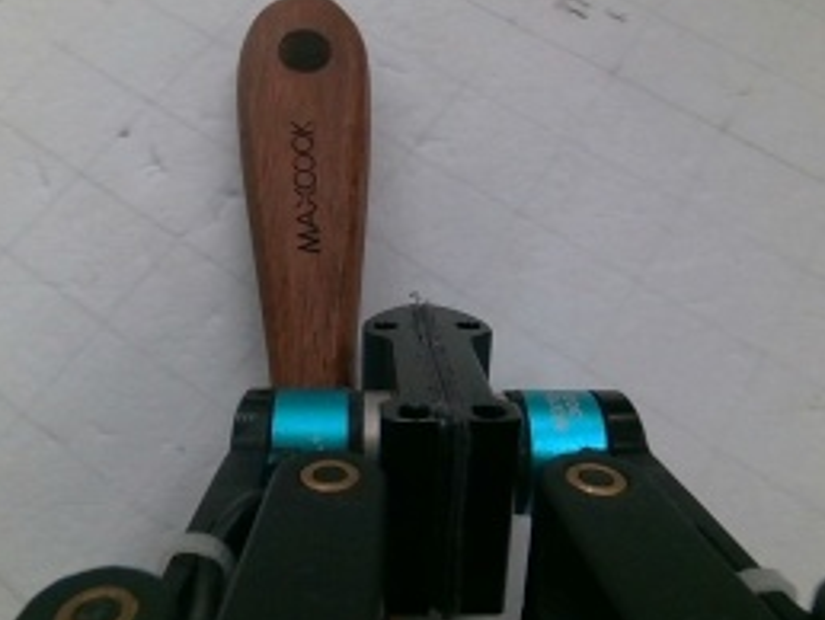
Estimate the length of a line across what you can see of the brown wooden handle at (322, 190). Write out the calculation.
True span: about 1.8 cm
Endpoints: (247, 190), (366, 190)
Span in the image = 366 - 247 = 119 px
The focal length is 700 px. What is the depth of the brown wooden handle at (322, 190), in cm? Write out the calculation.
Depth = focal length * true span / span in the image = 700 * 1.8 / 119 = 10.6 cm
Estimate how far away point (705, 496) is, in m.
0.108
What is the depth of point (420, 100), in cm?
13.5
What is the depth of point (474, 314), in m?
0.118
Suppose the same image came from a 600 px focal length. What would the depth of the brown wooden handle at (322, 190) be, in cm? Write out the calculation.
Depth = focal length * true span / span in the image = 600 * 1.8 / 119 = 9.1 cm
